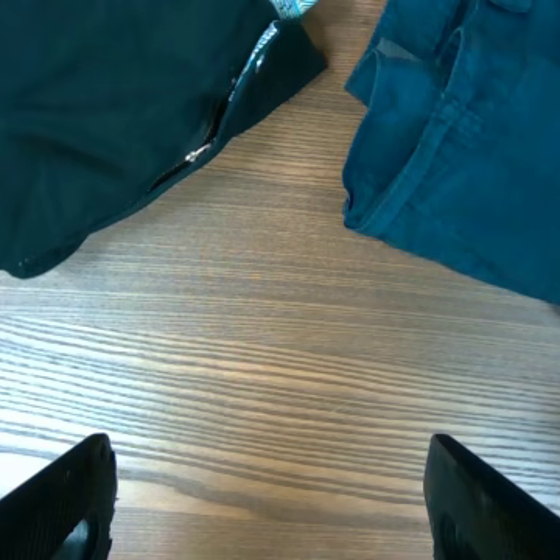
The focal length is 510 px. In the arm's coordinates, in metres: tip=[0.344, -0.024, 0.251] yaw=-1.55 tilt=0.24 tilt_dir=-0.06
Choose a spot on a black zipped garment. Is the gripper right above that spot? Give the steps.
Black zipped garment: at (10, 126)
Spot straight below the gripper: (265, 247)
Error right in the image ≈ -0.136 m
Error up in the image ≈ 0.074 m
Image right, in the arm's axes = (cos(yaw), sin(yaw)) = (cos(-1.55), sin(-1.55)) = (0.021, -1.000)
Image up, in the arm's axes = (-sin(yaw), cos(yaw)) = (1.000, 0.021)
Move = error right * image right + error up * image up = -0.136 * (0.021, -1.000) + 0.074 * (1.000, 0.021) = (0.071, 0.138) m
Target = tip + move = (0.344, -0.024) + (0.071, 0.138) = (0.415, 0.114) m
Length of the move = sqrt(0.071^2 + 0.138^2) = 0.155 m
Lined up (within 0.02 m)? 0.155 >= 0.02, so no
